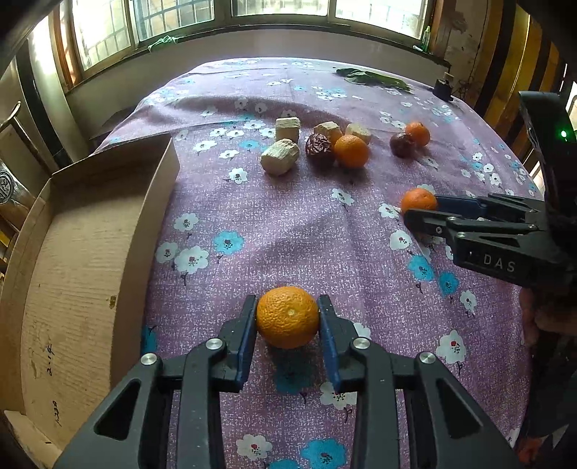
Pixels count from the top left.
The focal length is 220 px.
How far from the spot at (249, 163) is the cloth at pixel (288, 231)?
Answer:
Roughly 9.0 cm.
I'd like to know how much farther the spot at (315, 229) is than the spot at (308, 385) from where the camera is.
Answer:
Looks like 5.6 cm.
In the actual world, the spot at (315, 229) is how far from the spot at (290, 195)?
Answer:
About 4.1 cm.
